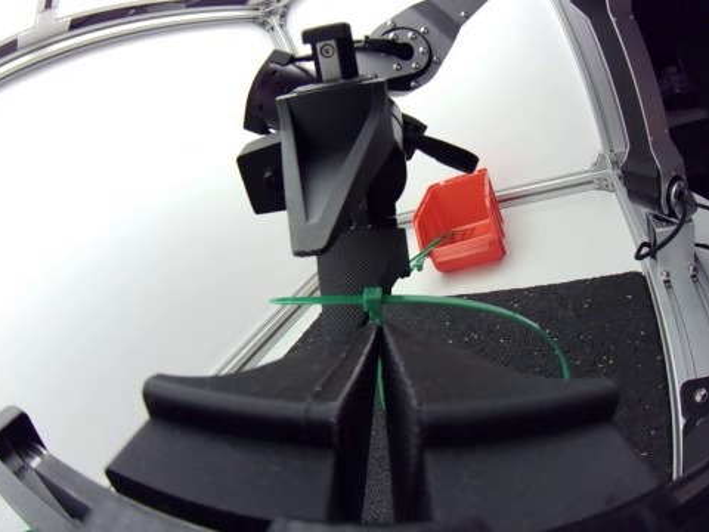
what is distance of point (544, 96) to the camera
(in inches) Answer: It's roughly 23.1 inches from the lens.
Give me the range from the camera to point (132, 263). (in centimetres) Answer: The camera is 52.2 centimetres from point (132, 263).
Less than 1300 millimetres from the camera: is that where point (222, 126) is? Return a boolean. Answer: true
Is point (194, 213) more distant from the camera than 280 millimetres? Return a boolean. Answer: true
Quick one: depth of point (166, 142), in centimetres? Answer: Close to 58.3 centimetres.
